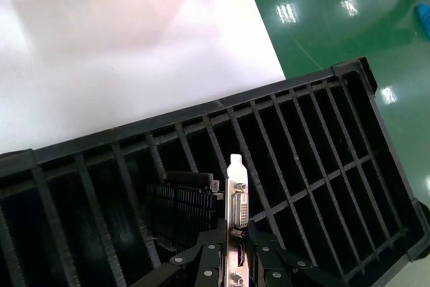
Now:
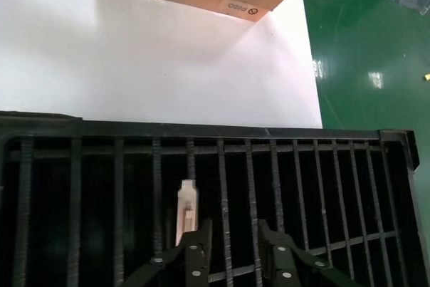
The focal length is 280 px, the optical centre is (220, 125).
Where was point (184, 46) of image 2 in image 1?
[124, 36]
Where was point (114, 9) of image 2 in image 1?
[38, 19]
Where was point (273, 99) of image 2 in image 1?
[229, 62]
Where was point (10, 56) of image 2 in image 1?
out of view
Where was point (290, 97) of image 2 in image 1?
[245, 55]
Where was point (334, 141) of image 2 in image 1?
[292, 90]
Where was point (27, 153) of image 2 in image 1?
out of view
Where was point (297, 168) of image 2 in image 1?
[260, 127]
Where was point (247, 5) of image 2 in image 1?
out of view
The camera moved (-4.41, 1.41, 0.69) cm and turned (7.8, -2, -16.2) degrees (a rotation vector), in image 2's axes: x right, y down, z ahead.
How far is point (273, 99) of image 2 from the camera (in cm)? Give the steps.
Same point in image 1: (229, 62)
Lens distortion: small
Corrected for the turn = (229, 62) rotated by (-7.8, 2, 16.2) degrees = (250, 107)
Shift in x = 250 - 273 = -23 px
Pixels from centre = 250 - 220 = 30 px
Depth = (focal length * move right - pixels from centre * move ahead) / shift = (280 * (-4.41) - 30 * 0.69) / (-23) = (-1234.8 - 20.7) / (-23) = -1255.5 / (-23) = 54.6 cm
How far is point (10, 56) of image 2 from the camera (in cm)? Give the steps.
Same point in image 1: out of view, so can't triangulate
Depth ≈ 35.9 cm
